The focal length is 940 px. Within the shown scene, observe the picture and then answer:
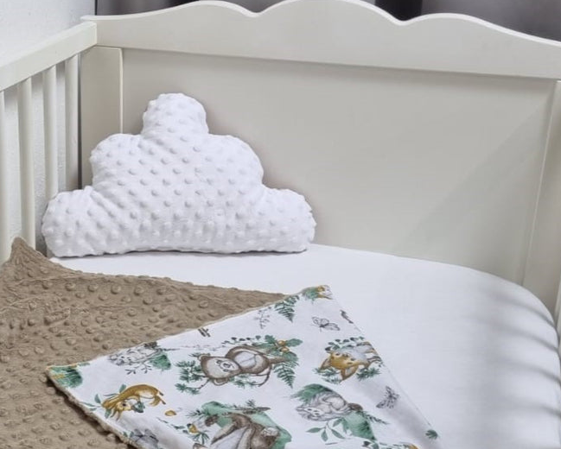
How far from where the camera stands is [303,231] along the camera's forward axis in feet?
4.74

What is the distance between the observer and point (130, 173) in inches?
54.8

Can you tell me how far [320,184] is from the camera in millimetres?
1510

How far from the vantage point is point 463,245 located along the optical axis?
58.6 inches

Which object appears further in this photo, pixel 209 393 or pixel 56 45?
pixel 56 45

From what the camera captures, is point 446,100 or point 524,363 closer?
point 524,363

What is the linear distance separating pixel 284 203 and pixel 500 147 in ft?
1.09

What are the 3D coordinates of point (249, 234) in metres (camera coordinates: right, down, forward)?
(-0.05, 0.01, 1.40)

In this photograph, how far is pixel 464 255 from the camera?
149 centimetres

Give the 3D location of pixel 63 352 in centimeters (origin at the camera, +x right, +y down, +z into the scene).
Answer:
(-26, 16, 113)

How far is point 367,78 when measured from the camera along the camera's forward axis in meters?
1.45

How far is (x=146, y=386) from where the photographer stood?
105 centimetres

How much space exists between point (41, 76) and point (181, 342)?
539 mm

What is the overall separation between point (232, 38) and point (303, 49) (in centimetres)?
11

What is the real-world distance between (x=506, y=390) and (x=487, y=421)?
8cm

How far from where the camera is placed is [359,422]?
98 cm

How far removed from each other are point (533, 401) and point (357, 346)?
8.3 inches

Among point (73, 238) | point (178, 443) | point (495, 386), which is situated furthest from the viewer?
point (73, 238)

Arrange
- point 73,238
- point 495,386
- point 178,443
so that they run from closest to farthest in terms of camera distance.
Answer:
point 178,443 < point 495,386 < point 73,238

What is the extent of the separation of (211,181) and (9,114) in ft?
1.02

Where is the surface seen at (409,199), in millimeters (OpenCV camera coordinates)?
(200, -38, 1485)

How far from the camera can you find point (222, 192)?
1394 mm
